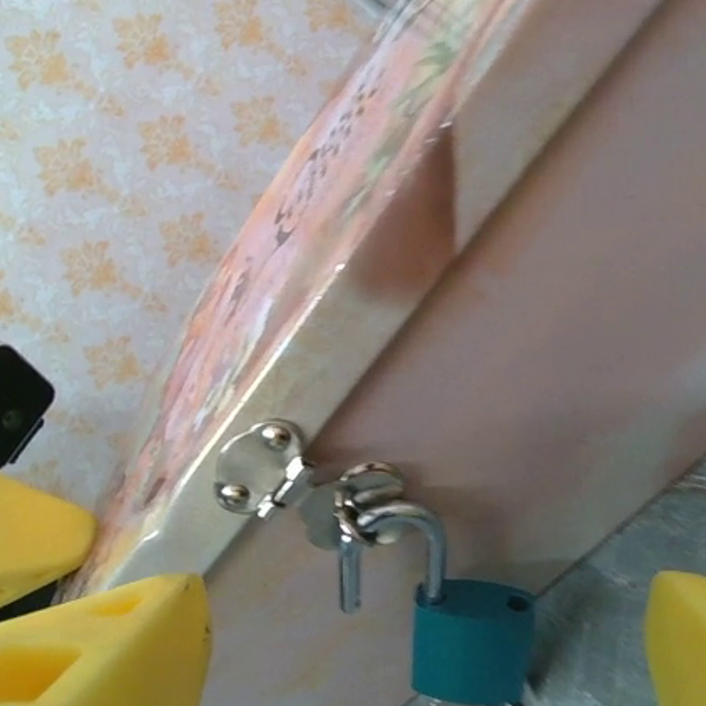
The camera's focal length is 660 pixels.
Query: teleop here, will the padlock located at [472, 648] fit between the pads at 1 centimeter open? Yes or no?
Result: No
